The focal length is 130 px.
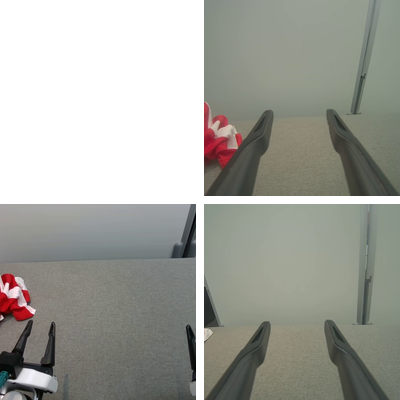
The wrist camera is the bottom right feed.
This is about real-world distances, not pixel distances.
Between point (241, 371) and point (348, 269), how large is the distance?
73.9 centimetres

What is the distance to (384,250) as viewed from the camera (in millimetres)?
669

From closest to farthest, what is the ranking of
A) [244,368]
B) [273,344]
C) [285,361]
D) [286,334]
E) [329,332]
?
[244,368], [329,332], [285,361], [273,344], [286,334]

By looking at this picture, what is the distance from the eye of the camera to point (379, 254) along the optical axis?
2.220 ft

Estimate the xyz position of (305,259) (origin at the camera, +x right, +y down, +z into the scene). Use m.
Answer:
(0.019, -0.222, 0.740)

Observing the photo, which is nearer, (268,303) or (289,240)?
(289,240)

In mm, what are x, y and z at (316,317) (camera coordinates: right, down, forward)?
(85, 97, 824)

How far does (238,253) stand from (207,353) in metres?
0.603

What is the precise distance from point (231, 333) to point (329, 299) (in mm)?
526

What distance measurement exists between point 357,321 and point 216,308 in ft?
3.112

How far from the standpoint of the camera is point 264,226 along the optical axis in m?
0.724

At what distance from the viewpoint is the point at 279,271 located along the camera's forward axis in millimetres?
779

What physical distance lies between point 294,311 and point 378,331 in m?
0.496

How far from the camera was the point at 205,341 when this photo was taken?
0.457 metres

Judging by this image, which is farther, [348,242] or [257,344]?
[348,242]

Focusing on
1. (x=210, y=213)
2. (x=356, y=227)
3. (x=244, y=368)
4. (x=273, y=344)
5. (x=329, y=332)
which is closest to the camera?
(x=244, y=368)

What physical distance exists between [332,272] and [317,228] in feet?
0.738

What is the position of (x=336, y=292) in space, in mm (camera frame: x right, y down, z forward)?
(191, -52, 762)

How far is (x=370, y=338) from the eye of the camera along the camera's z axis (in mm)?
396

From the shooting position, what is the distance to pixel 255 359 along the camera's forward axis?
0.074 meters

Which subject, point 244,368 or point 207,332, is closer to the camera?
point 244,368

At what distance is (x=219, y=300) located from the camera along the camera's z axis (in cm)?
91.3

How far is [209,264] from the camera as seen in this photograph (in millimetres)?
844
